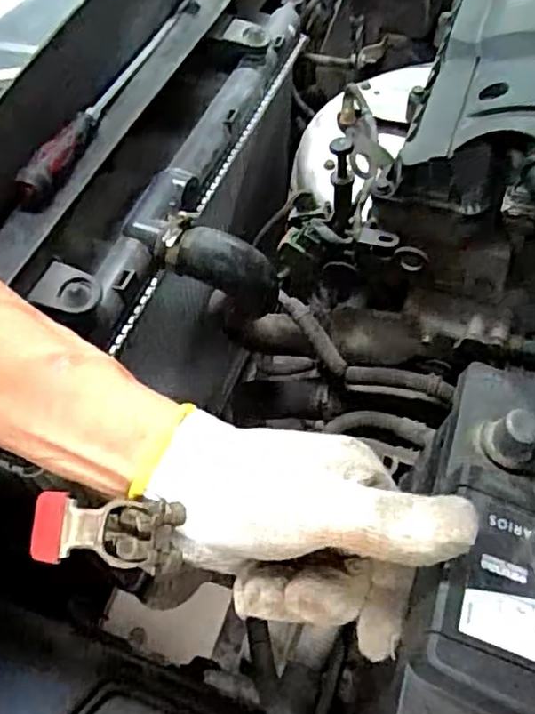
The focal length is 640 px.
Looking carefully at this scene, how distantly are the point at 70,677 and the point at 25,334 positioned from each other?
316 millimetres

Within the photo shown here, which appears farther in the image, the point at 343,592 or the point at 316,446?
the point at 316,446

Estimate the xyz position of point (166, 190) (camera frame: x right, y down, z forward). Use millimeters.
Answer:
(-85, -142, 534)

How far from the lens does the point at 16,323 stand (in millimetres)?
314

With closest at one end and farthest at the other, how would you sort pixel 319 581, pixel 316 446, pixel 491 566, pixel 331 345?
pixel 491 566 → pixel 319 581 → pixel 316 446 → pixel 331 345

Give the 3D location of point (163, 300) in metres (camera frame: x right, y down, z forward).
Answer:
(-0.097, -0.054, 0.594)

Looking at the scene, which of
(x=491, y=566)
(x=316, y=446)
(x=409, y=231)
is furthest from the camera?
(x=409, y=231)

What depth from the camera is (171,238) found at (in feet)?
1.604

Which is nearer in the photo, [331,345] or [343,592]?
[343,592]

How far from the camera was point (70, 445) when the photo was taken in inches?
12.03

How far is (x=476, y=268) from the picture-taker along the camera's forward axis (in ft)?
1.693

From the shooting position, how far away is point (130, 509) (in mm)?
296

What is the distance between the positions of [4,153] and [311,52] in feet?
1.609

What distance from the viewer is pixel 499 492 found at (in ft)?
0.897

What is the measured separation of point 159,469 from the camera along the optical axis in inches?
12.01

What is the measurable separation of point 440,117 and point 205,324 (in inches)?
10.94

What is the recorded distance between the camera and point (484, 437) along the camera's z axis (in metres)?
0.310

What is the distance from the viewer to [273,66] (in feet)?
2.149

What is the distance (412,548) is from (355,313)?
0.360 metres

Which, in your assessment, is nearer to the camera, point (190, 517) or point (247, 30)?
point (190, 517)

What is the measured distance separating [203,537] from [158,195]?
327 mm

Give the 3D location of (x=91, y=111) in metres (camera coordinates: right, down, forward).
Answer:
(-0.143, -0.201, 0.512)

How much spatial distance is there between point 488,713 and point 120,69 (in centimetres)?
50.8
